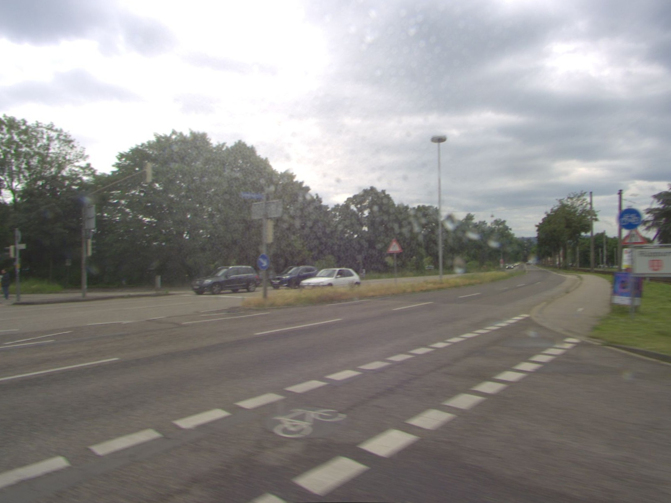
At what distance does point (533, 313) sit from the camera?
11682 mm

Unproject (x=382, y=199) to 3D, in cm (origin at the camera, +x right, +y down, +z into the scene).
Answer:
(689, -727, 6025)

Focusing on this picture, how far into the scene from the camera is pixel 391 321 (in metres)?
10.4

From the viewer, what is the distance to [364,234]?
5919 centimetres

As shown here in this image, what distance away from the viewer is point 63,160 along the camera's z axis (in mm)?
43029

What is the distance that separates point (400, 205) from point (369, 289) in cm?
5209

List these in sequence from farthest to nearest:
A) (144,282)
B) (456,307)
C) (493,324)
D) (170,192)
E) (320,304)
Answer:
(144,282) → (170,192) → (320,304) → (456,307) → (493,324)

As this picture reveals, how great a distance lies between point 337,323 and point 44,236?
34447 mm

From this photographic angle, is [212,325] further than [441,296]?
No

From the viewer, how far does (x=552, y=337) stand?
7847 millimetres

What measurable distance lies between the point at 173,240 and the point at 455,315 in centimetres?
3391

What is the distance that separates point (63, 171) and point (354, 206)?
39.3 meters

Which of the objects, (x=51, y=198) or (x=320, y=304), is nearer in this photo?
(x=320, y=304)

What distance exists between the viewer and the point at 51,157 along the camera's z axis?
136ft

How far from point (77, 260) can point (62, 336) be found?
34.7 metres

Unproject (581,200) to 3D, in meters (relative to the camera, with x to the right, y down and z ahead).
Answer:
(44.71, -8.89, 74.17)

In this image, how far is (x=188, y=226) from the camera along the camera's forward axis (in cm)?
3615

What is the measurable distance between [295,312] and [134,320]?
4.39 meters

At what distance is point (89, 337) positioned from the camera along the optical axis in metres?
8.34

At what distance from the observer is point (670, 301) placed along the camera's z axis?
1421 cm

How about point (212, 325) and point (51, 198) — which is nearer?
point (212, 325)

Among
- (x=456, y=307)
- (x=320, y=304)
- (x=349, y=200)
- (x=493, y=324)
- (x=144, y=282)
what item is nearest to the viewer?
(x=493, y=324)

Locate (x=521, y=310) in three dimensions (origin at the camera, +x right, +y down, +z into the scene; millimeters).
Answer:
(5639, 1717, 12324)
